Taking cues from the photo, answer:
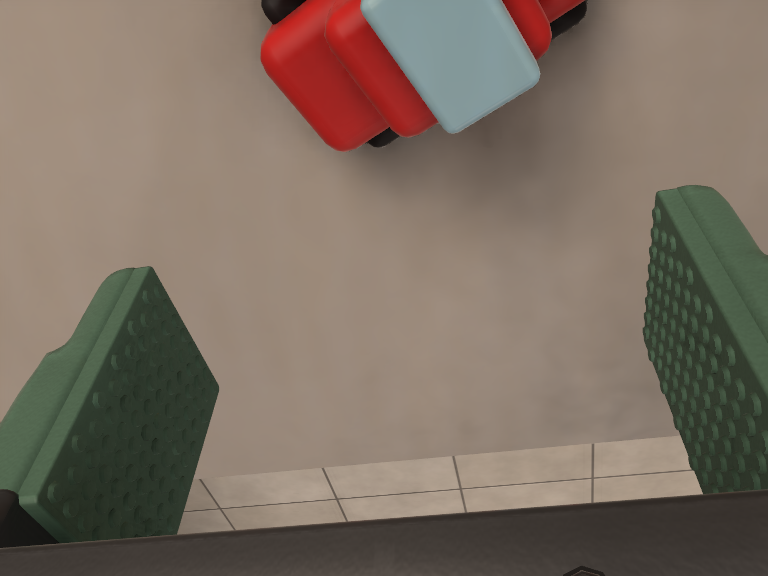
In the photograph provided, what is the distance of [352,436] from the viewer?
17.19 inches

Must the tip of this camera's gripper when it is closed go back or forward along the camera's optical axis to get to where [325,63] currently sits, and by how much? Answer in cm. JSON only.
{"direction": "forward", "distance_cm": 10.0}

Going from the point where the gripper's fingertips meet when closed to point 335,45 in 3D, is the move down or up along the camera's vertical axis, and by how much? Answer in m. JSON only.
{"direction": "up", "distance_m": 0.080}

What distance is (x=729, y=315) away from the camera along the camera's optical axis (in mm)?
87

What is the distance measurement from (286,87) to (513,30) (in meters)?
0.090

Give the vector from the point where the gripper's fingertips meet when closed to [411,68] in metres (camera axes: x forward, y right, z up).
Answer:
(0.064, 0.004, 0.070)

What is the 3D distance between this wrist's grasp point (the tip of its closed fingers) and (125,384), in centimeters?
5.5

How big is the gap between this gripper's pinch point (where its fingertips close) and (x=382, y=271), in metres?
0.210

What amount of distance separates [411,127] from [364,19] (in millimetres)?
39

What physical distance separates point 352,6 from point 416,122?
42 mm

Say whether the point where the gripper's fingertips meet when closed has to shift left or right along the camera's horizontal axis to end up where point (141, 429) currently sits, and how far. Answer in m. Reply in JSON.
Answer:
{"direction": "left", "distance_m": 0.048}

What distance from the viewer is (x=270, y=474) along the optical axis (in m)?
1.981

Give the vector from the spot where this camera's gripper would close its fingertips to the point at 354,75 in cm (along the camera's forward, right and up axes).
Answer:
(7.8, -1.4, 7.3)

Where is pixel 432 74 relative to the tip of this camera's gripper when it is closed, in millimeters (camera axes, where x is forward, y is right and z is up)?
(64, 10, 68)

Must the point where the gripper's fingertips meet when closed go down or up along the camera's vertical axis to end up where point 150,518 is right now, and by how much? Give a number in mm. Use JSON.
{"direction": "down", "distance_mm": 38}

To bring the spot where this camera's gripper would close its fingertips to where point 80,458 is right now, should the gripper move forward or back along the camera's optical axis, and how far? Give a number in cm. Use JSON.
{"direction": "back", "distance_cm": 3.4}

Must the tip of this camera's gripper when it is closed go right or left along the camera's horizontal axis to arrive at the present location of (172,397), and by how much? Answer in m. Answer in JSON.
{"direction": "left", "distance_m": 0.047}

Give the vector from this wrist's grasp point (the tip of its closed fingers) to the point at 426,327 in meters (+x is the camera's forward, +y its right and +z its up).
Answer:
(0.236, 0.020, -0.020)

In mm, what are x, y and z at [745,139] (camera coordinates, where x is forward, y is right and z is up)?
(285, 161, 66)

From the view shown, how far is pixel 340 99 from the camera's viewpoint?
240 millimetres
